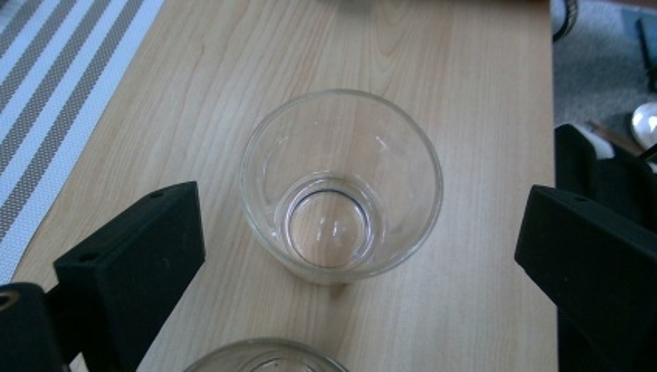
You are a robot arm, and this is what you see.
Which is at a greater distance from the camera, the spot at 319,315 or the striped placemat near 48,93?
the striped placemat near 48,93
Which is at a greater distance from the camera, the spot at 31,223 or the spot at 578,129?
the spot at 578,129
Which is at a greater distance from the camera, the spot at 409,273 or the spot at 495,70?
the spot at 495,70
